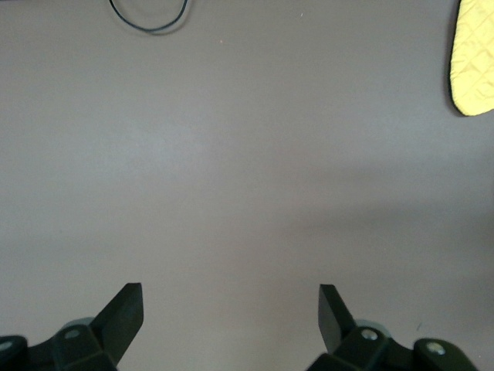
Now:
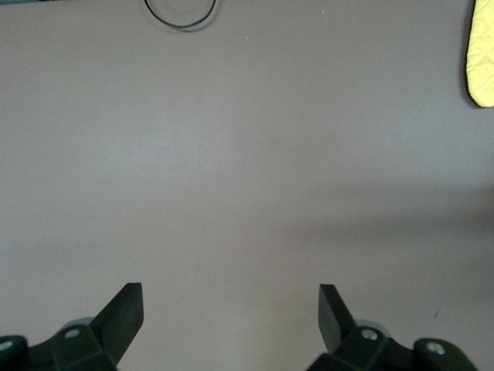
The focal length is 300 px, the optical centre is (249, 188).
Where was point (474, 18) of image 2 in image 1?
[458, 22]
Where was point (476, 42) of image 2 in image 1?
[460, 47]
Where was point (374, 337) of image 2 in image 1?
on the gripper
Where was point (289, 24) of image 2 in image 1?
[266, 27]
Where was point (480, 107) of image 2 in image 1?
[464, 115]
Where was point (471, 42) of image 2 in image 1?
[455, 47]
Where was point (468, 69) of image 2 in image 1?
[451, 77]
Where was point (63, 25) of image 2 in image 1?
[21, 26]
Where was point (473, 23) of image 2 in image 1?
[457, 28]
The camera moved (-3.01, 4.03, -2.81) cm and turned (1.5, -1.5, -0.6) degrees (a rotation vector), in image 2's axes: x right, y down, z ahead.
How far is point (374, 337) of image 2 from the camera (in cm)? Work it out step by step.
Match in image 1: it moves with the camera, so can't triangulate
Estimated depth: about 10.2 cm
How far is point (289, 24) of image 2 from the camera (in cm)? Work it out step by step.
Match in image 1: (266, 27)
Lens distortion: small
Corrected for the turn = (266, 27) rotated by (-1.5, 1.5, 0.6) degrees = (275, 37)
Disparity in x = 275 - 289 = -14 px
Pixels from centre = 275 - 249 = 26 px
Depth = (focal length * move right - pixels from centre * move ahead) / disparity = (300 * (-3.01) - 26 * (-2.81)) / (-14) = (-903 - (-73.06)) / (-14) = -829.94 / (-14) = 59.3 cm
